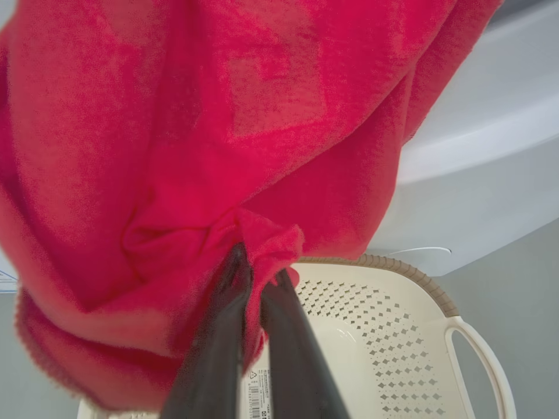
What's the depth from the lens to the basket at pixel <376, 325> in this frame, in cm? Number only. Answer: 34.1
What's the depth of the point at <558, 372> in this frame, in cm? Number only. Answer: 44.3
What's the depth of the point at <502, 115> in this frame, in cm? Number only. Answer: 16.6
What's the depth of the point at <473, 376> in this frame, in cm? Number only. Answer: 40.1
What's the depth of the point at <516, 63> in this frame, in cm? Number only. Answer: 14.2
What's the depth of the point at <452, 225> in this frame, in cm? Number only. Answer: 24.8
